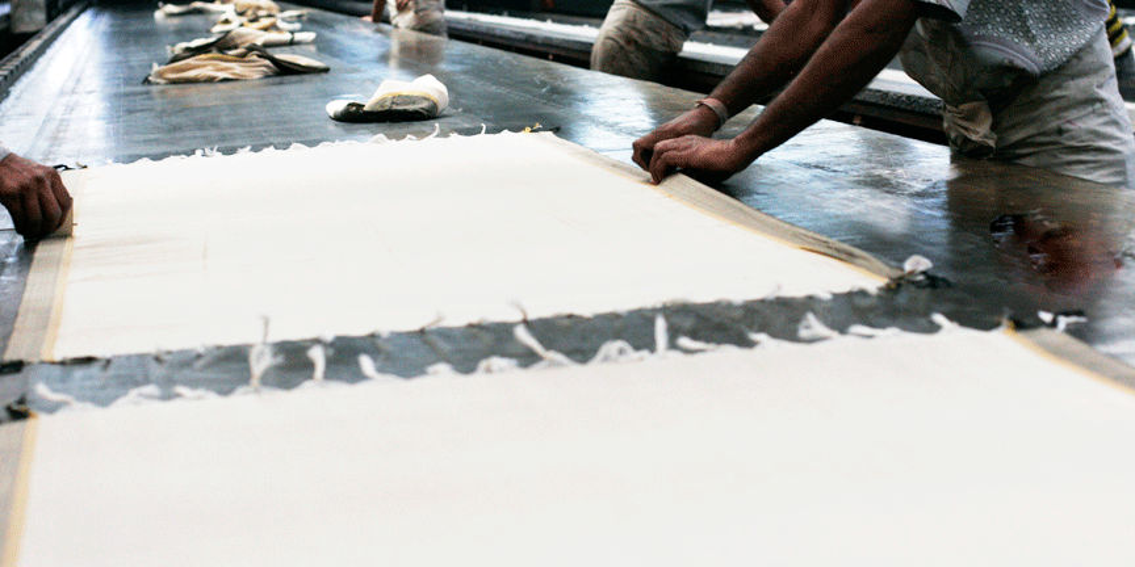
The Euclidean distance from the spot at pixel <926, 435> to the folded cloth near <234, 67> measures 240 cm.
The camera is separated from the folded cloth near <234, 67> by 324 cm.
In camera coordinates, the spot at pixel <777, 351> has a depth of 132 cm.
